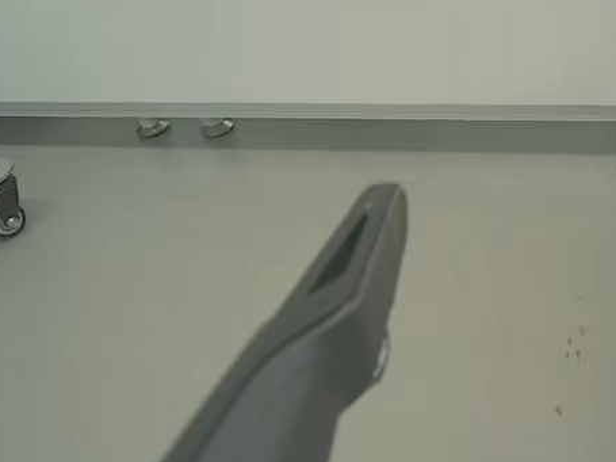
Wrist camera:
Along the camera's viewing axis, point (496, 268) is 24 inches out.
Measured from the camera, point (111, 213) is 33 inches away.
By my estimate, point (173, 25) is 29 inches from the camera.
Point (137, 405) has a depth from the camera of 25 inches.
Between point (67, 382) and point (226, 102), the object deeper in the scene is point (226, 102).
In the real scene, point (226, 102) and point (496, 268) are separated by 14 inches, point to point.
As the crow flies, point (137, 405) to point (195, 145) is 14 inches.
Going straight from point (67, 382) to point (173, 25) covers 14 inches.
